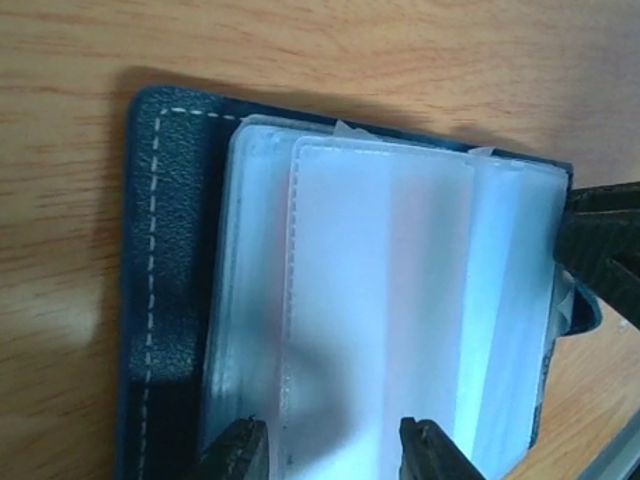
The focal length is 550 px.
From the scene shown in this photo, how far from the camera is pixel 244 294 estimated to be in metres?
0.09

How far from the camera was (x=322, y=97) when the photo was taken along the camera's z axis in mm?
106

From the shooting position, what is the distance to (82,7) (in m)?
0.07

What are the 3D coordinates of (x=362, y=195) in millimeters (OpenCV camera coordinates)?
(8, -8, 101)

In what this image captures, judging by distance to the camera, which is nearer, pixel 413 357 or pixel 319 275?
pixel 319 275

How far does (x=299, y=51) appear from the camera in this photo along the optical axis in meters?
0.10

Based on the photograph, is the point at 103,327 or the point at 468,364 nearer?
the point at 103,327

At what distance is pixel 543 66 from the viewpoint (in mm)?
165

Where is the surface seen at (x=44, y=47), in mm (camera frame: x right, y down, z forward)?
(-36, -25, 72)

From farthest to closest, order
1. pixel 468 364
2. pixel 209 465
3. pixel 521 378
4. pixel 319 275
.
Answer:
pixel 521 378 → pixel 468 364 → pixel 319 275 → pixel 209 465

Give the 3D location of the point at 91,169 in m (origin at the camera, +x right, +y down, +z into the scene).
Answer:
(-0.032, -0.010, 0.079)

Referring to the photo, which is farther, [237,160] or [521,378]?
[521,378]

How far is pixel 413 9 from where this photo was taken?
0.12m

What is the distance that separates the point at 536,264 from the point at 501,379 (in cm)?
3.6

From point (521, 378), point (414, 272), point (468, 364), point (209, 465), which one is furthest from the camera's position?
point (521, 378)

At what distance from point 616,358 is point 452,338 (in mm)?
194

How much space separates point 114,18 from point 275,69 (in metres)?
0.03

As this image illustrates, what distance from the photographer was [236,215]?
8.4 cm

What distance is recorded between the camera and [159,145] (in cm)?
8.0

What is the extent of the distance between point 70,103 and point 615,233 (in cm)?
13.8

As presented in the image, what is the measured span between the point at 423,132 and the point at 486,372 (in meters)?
0.07

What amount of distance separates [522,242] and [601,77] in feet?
0.28

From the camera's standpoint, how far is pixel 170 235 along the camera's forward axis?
8.3 centimetres
